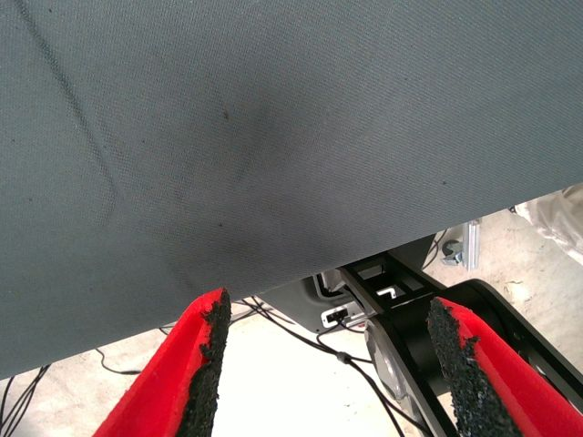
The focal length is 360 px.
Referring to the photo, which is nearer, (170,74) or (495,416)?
(495,416)

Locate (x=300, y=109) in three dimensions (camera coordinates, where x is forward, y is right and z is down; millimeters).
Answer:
(140, 1, -45)

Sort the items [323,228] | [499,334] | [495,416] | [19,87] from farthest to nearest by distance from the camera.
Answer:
[499,334] > [323,228] > [19,87] > [495,416]

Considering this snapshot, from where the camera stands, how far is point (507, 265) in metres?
1.415

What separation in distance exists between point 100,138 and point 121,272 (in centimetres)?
5.7

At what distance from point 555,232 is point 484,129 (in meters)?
1.228

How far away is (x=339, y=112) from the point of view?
0.474 ft

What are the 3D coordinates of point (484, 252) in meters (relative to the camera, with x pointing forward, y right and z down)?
(1.351, 0.716, 0.117)

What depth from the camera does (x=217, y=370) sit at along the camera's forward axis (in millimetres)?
84

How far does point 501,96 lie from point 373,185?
0.070 m

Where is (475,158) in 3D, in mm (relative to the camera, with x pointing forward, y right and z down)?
(170, 86, -31)

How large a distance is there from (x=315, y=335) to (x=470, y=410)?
0.954m

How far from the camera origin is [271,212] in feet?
0.514

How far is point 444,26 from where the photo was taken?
13.9 centimetres

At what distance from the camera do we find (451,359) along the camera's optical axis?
0.284ft

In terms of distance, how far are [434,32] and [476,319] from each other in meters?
0.114

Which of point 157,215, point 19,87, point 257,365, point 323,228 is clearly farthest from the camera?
point 257,365

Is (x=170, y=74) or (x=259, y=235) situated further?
(x=259, y=235)

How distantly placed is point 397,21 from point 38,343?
0.669ft

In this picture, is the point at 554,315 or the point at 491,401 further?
the point at 554,315

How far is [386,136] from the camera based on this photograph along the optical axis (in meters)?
0.154

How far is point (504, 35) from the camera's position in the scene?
14.7cm

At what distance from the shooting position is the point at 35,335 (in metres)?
0.155
